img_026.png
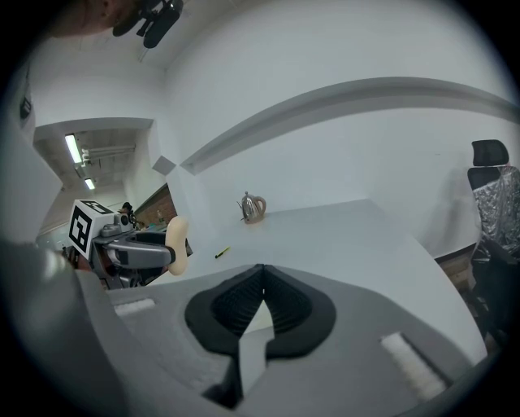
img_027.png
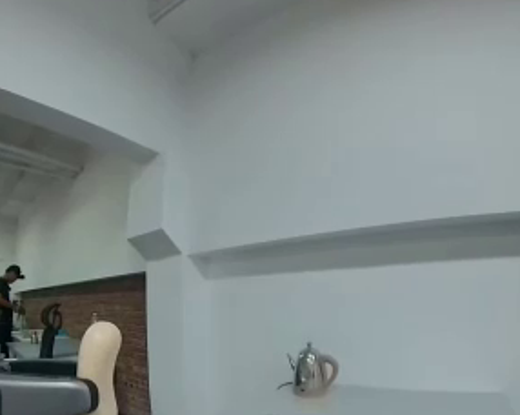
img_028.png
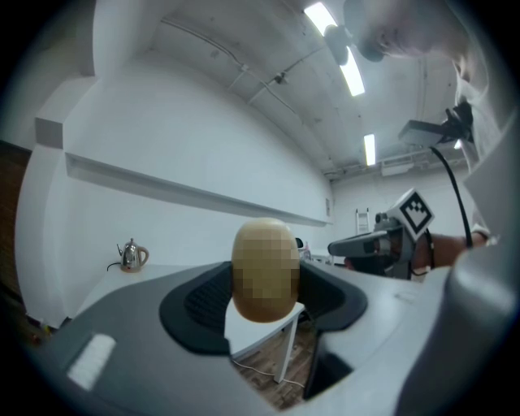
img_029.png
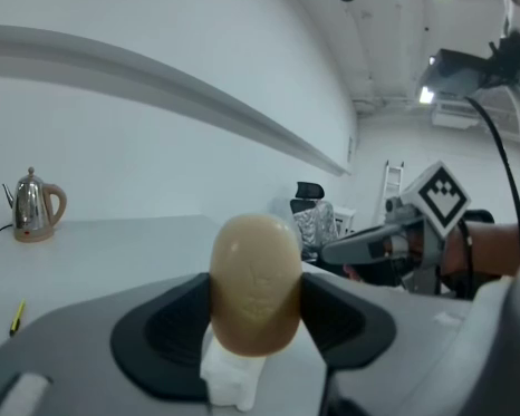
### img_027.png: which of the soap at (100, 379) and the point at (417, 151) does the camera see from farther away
Seen from the camera, of the soap at (100, 379) and the point at (417, 151) the further one is the point at (417, 151).

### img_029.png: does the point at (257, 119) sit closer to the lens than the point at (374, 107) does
yes

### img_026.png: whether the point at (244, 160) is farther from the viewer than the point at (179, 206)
no

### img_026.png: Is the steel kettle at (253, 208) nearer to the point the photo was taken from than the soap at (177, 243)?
no

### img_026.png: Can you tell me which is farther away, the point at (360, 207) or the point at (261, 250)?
Of the point at (360, 207) and the point at (261, 250), the one with the larger depth is the point at (360, 207).

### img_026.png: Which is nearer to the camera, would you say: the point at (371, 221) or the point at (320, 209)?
Between the point at (371, 221) and the point at (320, 209), the lens is nearest to the point at (371, 221).

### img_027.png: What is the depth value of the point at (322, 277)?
In camera coordinates, the point at (322, 277) has a depth of 126.1 cm.

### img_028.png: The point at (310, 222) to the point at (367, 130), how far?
The actual distance between the point at (310, 222) and the point at (367, 130) is close to 255.7 cm.

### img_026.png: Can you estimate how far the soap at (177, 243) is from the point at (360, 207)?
The straight-line distance between the point at (360, 207) and the soap at (177, 243) is 80.8 cm.

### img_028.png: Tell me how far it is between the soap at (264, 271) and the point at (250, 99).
The straight-line distance between the soap at (264, 271) and the point at (250, 99) is 217.5 cm.

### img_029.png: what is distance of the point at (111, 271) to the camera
Judging by eye, the point at (111, 271) is 32.4 cm from the camera.

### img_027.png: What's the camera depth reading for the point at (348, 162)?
The camera depth at the point at (348, 162) is 120.3 cm.

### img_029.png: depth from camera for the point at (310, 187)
The distance from the camera to the point at (310, 187) is 155.3 cm.

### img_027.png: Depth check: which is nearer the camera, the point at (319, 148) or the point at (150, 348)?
For the point at (319, 148) versus the point at (150, 348), closer to the camera is the point at (319, 148).

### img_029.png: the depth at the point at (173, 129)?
The point at (173, 129) appears at a camera distance of 73.3 cm.

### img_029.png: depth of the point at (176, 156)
From the lens, the point at (176, 156) is about 79.1 cm away.

